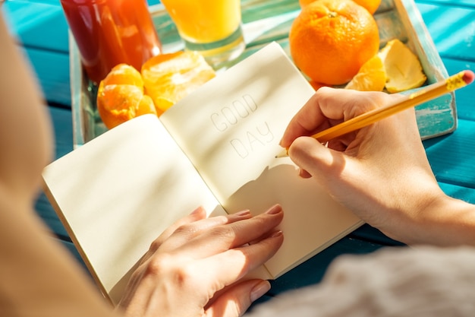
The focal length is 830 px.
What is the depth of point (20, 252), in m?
0.378
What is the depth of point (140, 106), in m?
0.786
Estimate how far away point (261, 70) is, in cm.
78.6
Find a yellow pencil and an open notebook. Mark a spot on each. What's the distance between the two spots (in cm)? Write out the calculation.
Yellow pencil: pixel (394, 108), depth ≈ 64.6 cm
Open notebook: pixel (196, 172), depth ≈ 74.2 cm
Gap in the image plane ≈ 16.8 cm
Depth gap = 74.2 - 64.6 = 9.6 cm
Straight-line distance = √(gap in the image plane² + depth gap²) = √(16.8² + 9.6²) = 19.3 cm
